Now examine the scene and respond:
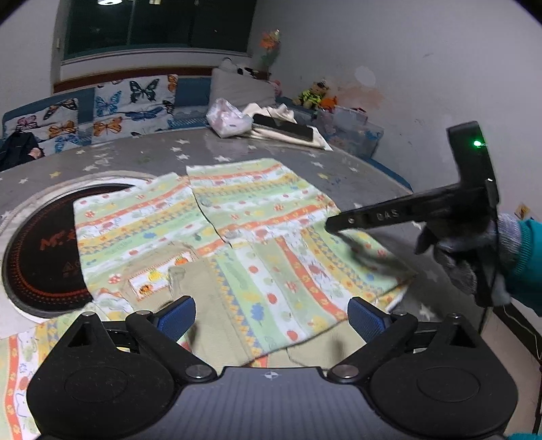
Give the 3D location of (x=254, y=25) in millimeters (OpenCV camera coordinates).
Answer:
(-213, -2471, 2143)

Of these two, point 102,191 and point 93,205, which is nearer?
point 93,205

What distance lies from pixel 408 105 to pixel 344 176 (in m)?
1.378

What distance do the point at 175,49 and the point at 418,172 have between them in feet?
8.002

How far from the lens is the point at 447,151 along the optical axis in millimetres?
1224

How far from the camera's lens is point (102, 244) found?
223 millimetres

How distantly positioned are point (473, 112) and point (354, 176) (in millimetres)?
1304

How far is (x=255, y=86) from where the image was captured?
5.976ft

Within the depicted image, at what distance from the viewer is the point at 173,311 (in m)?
0.107

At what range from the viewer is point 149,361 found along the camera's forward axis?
0.192ft

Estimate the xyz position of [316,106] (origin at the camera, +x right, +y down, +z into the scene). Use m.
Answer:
(0.349, -1.052, 1.803)

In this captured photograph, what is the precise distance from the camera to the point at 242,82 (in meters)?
1.745

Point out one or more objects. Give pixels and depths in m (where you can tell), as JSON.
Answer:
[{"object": "butterfly-print sofa", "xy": [112, 108], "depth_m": 1.264}, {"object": "grey star-patterned table", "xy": [142, 156], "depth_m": 0.402}, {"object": "round black hotplate", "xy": [37, 247]}, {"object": "pink bag", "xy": [227, 118], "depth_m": 0.507}]

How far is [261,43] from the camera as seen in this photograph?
1.793m

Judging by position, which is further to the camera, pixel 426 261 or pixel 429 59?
pixel 429 59

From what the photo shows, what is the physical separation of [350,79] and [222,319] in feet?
6.643

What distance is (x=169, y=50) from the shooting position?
180.6cm

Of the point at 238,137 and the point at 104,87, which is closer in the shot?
the point at 238,137
